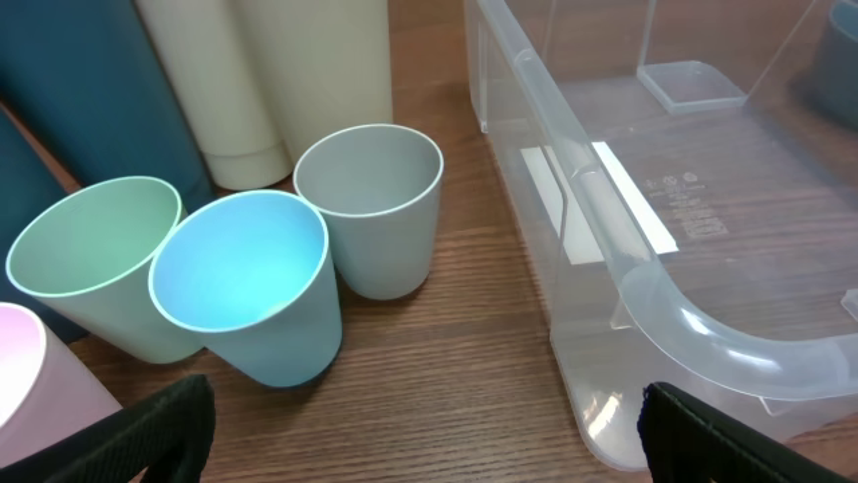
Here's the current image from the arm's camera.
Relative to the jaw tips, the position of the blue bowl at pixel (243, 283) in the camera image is higher.
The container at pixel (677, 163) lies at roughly 33.8 centimetres from the camera.
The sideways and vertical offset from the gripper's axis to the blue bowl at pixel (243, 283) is 9.9 centimetres to the left and 4.9 centimetres down.
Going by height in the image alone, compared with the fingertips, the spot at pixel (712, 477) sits lower.
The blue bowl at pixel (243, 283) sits 16.9 centimetres from the gripper's fingertips.
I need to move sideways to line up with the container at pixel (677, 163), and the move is 19.3 centimetres to the right.
